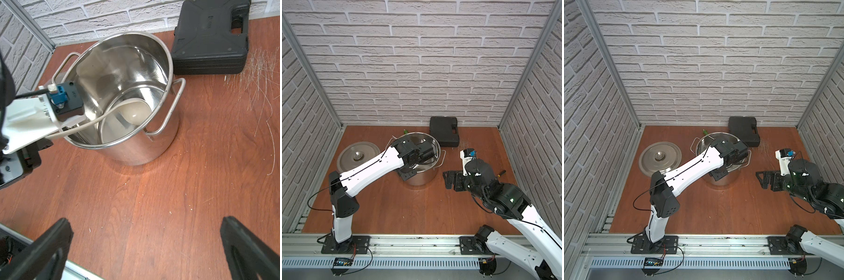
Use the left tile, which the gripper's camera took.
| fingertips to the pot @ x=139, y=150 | 22.3 cm |
